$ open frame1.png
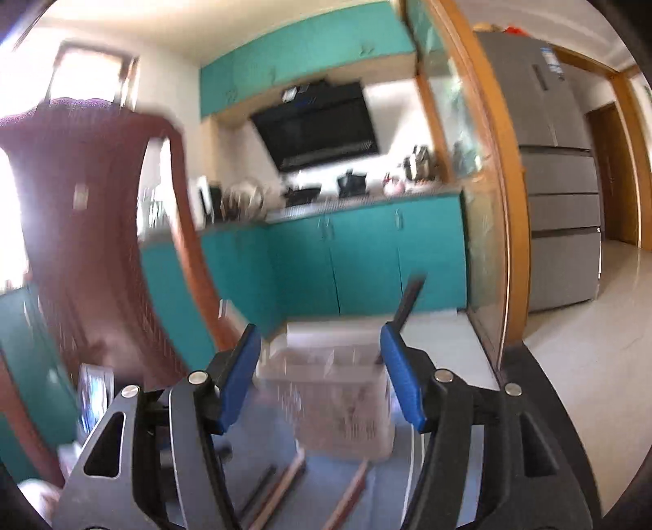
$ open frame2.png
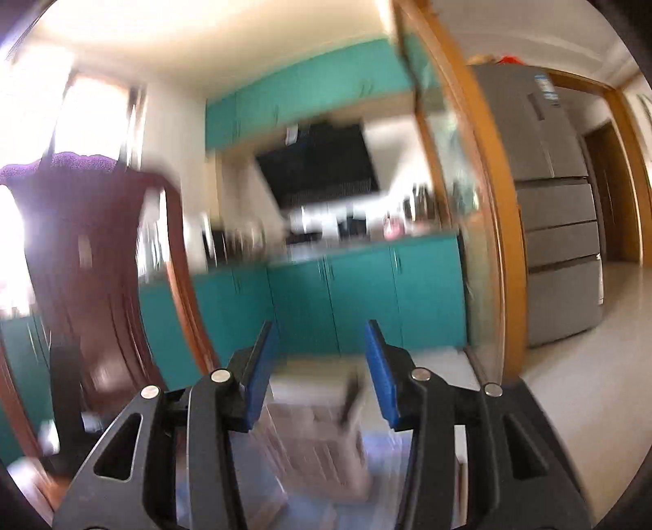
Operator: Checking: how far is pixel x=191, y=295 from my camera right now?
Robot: 1.4 ft
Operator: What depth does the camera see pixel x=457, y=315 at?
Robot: 4.5 ft
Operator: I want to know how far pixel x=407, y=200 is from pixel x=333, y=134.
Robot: 2.4 ft
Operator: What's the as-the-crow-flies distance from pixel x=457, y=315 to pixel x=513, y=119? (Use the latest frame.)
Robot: 4.2 ft
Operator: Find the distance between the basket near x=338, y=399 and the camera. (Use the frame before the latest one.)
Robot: 0.8 ft
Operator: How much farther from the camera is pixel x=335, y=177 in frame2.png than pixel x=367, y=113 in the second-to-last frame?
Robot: 1.1 ft
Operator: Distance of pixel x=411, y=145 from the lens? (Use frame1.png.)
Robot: 5.7 ft
